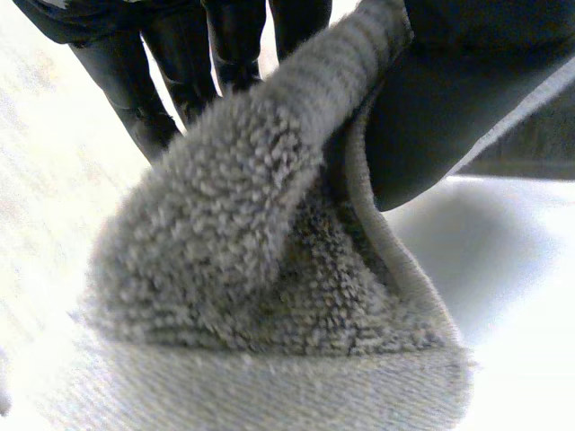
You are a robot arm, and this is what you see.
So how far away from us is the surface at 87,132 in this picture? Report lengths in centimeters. In camera coordinates, the surface at 87,132 has a depth of 53.4 cm.
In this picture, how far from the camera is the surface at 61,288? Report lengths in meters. The camera sees the surface at 61,288 at a depth of 0.540 m.
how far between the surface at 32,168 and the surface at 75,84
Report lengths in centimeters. The distance separating the surface at 32,168 and the surface at 75,84 is roughly 14.0 cm.
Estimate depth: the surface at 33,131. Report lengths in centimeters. Along the camera's viewing axis, the surface at 33,131 is 51.8 cm out.
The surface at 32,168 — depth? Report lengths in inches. The estimated depth of the surface at 32,168 from the camera is 20.6 in.
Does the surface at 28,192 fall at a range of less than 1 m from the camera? Yes
